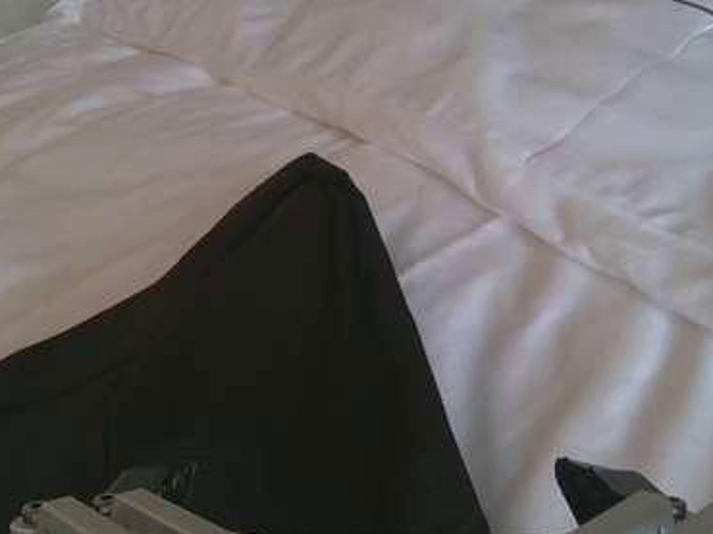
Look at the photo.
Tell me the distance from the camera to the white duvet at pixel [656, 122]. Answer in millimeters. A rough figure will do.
415 millimetres
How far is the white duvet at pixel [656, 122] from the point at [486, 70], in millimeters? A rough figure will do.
125 millimetres
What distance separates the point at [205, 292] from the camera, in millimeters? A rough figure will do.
381 millimetres
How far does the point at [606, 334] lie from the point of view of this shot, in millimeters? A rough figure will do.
328 millimetres
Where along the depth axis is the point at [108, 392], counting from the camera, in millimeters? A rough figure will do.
359 millimetres
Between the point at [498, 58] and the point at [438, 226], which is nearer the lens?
the point at [438, 226]
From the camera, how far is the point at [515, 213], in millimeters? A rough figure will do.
414 millimetres
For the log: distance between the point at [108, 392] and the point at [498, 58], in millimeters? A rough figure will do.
328 millimetres
